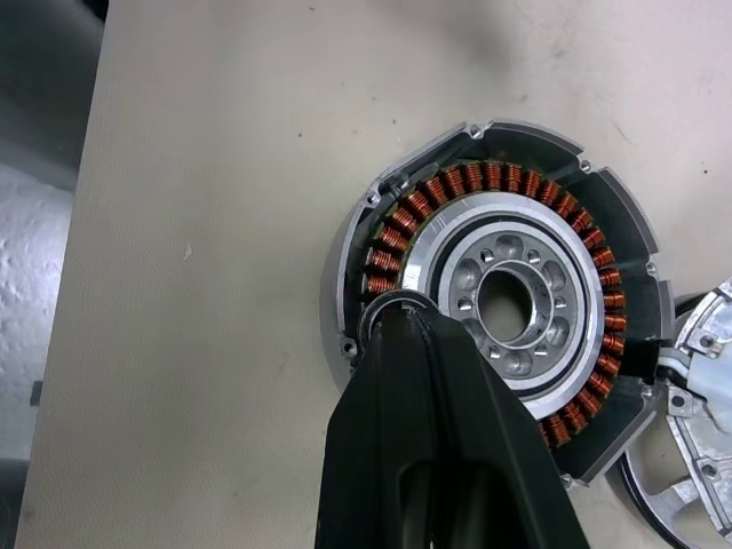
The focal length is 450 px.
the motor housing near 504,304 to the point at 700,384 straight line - 5.4 cm.
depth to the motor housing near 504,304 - 13.0 cm.
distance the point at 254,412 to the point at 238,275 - 3.6 cm.
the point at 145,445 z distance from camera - 10.7 cm.
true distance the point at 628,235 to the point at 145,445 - 14.1 cm.
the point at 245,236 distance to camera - 12.1 cm.
